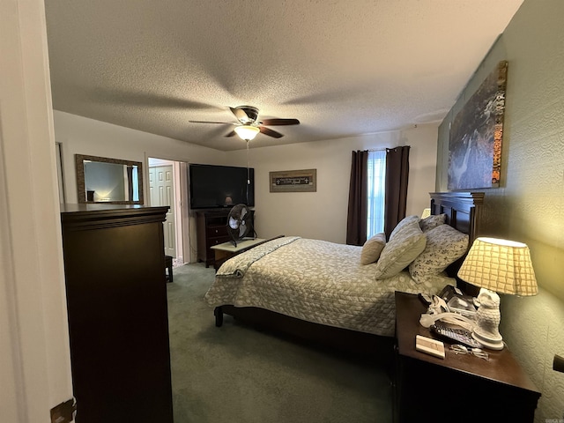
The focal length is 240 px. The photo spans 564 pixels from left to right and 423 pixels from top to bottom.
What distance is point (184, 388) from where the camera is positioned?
171 centimetres

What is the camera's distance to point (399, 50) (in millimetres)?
1643

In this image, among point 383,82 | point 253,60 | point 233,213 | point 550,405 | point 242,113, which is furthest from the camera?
point 233,213

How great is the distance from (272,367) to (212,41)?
2.39 meters

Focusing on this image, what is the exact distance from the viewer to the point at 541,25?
1076 millimetres

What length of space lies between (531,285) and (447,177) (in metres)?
2.07

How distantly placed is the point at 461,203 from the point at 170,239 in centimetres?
477

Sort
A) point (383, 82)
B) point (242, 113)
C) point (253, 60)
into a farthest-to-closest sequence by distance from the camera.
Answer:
1. point (242, 113)
2. point (383, 82)
3. point (253, 60)

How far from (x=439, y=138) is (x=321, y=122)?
1685mm

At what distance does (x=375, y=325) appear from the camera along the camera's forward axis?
175 cm

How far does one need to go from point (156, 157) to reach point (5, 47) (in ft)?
12.9

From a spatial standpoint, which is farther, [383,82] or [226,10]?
[383,82]

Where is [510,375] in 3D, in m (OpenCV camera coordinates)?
(0.86, 0.62, 0.90)

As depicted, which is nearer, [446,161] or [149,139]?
[446,161]

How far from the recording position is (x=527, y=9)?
1.19m

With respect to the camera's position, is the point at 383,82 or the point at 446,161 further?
the point at 446,161

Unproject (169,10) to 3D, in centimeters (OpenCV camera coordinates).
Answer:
(-60, -108, 128)

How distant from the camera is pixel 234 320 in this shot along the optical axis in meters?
2.60

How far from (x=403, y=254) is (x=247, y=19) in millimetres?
1820

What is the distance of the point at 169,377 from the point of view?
1.15 m

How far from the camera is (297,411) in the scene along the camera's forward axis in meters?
1.52

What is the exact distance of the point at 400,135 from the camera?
3686 mm

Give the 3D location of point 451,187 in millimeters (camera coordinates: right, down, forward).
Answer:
(1708, -244, 2404)
